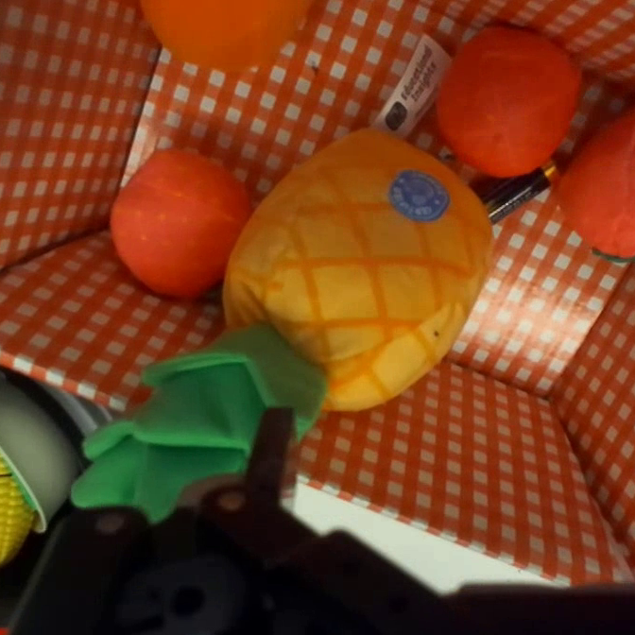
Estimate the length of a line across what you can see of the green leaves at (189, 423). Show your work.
True span ≈ 7.5 cm
Edges: (71, 493), (302, 357)
Span in pixels = √((302 - 71)² + (493 - 357)²) = 268 px
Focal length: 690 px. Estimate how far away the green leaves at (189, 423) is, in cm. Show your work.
Distance = focal length × true span / span in pixels = 690 × 7.5 / 268 = 19.3 cm
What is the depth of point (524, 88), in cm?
22.9
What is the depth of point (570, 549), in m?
0.237
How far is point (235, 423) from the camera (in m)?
0.190
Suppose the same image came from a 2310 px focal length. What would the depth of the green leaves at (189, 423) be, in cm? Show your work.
Distance = focal length × true span / span in pixels = 2310 × 7.5 / 268 = 64.6 cm
